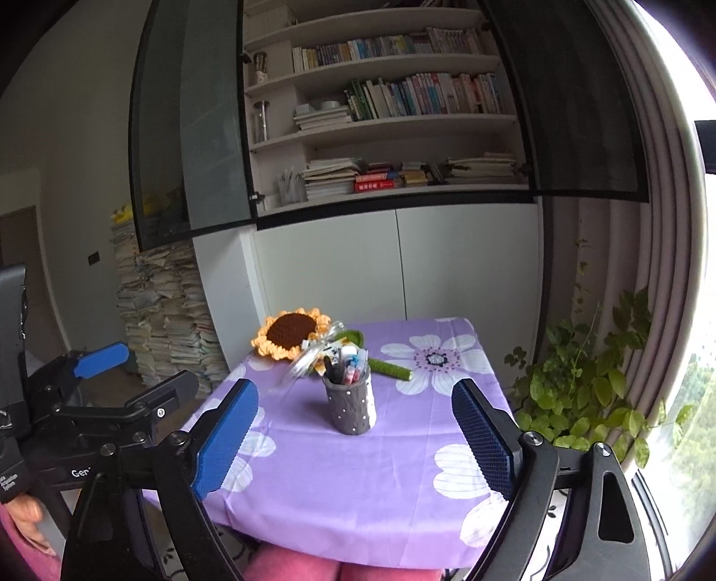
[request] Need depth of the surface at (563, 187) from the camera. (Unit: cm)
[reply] 59.6 cm
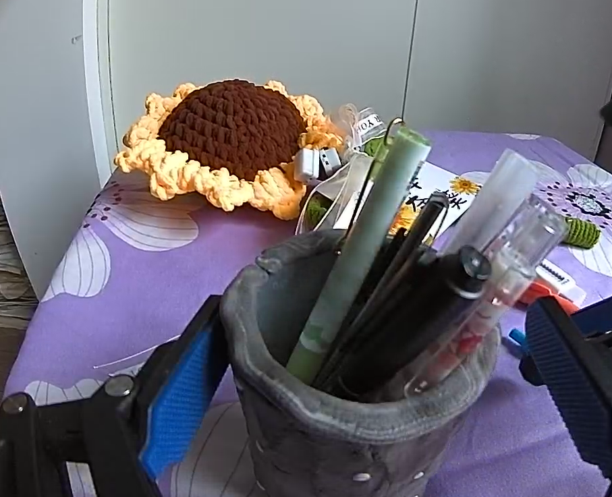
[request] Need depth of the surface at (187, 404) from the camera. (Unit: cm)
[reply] 9.0 cm
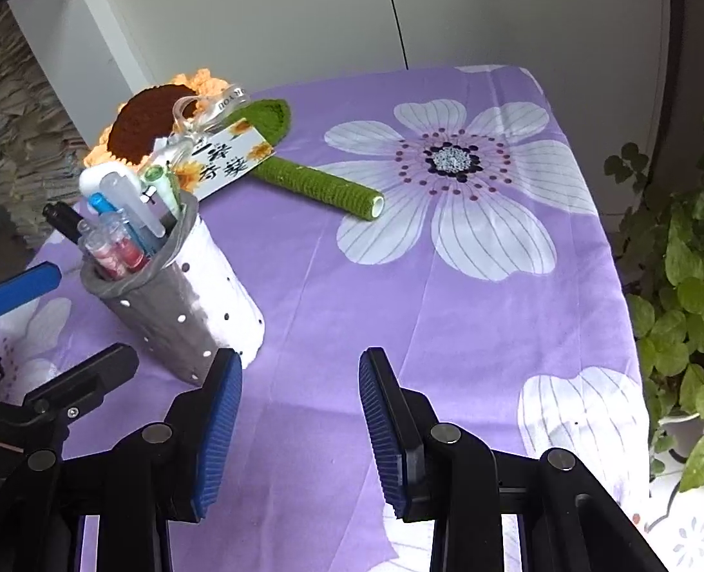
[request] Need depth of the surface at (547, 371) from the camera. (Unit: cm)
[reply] 18.6 cm
